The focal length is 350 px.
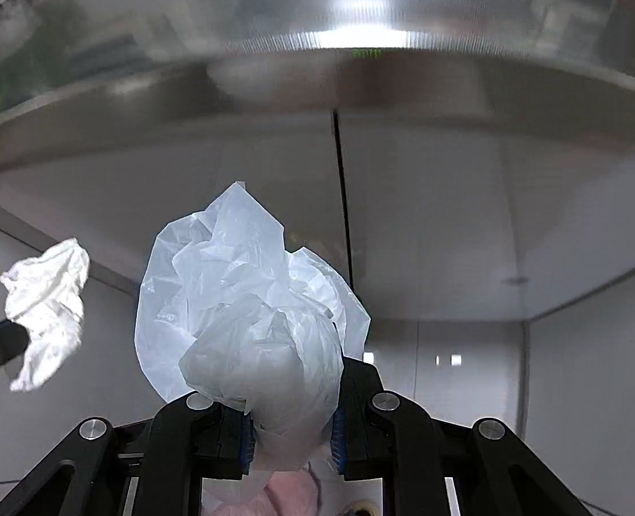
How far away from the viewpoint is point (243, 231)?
0.412ft

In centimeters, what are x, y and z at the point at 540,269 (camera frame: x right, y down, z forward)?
(30.6, 1.7, 40.8)

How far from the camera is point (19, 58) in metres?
0.172

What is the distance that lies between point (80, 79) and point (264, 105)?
0.103 metres

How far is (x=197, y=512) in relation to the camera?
0.049 metres

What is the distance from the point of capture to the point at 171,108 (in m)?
0.149

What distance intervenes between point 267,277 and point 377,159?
14.1 cm

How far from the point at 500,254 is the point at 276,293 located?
0.347 m

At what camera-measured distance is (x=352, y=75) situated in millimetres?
129

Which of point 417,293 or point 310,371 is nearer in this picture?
point 310,371

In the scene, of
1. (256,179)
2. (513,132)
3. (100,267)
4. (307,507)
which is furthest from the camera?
(307,507)

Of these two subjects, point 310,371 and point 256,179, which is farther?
point 256,179

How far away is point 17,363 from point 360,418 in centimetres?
17.1

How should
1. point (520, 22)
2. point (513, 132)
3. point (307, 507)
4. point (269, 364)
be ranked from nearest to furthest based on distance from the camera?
point (269, 364) → point (520, 22) → point (513, 132) → point (307, 507)

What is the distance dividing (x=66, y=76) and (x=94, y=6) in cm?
9.2

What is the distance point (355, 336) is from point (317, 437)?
35 millimetres

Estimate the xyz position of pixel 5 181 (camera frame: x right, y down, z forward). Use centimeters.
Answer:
(-31.8, -7.8, 24.6)

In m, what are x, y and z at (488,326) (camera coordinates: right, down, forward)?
(0.456, 0.181, 0.839)

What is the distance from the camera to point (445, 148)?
197 millimetres

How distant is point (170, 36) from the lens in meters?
0.133

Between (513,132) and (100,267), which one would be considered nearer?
(513,132)

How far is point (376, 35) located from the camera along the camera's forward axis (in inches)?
4.53

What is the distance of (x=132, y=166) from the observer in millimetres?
231
